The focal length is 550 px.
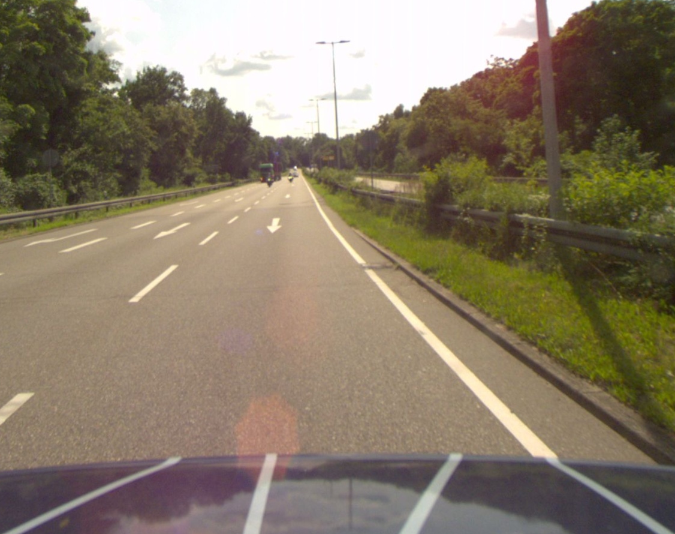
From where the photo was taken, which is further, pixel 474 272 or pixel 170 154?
pixel 170 154

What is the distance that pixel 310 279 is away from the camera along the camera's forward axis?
9071mm

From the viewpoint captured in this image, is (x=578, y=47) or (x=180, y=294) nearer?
(x=180, y=294)

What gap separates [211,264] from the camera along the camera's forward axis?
10616 millimetres

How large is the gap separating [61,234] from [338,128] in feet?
70.6

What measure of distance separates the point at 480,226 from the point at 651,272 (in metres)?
3.87

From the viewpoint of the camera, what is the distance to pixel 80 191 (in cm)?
3170

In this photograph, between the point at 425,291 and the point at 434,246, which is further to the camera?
the point at 434,246

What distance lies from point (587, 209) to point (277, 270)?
17.0 feet

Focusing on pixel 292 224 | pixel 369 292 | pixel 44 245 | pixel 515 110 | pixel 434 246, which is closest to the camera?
pixel 369 292

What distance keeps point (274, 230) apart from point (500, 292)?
10291 millimetres

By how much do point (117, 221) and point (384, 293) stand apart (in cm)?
1978

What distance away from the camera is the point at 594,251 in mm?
6414

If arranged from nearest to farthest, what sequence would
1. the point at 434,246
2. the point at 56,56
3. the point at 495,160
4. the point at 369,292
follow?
1. the point at 369,292
2. the point at 434,246
3. the point at 56,56
4. the point at 495,160

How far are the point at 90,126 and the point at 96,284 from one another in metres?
30.4

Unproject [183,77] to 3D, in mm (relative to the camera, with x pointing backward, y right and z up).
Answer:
(-59505, -18183, 21986)

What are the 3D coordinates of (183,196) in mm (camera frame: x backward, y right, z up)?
(-46610, -13820, 6195)

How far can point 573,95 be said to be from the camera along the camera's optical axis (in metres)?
52.4

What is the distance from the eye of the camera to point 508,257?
860cm

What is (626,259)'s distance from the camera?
592 cm

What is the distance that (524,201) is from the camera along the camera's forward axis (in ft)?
27.0

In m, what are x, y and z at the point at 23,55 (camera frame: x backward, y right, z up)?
(-28.69, -18.59, 12.28)

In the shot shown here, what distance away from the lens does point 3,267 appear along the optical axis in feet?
36.9
